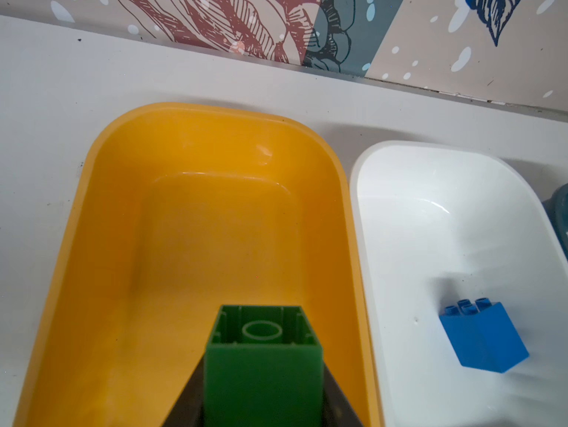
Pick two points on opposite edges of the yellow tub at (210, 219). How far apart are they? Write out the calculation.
Physical size ≈ 16.3 cm
Edges: (53, 276), (359, 271)
Size in pixels = √((359 − 53)² + (276 − 271)²) = 306 px
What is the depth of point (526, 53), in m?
0.313
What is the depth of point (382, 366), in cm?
13.5
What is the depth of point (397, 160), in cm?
20.3
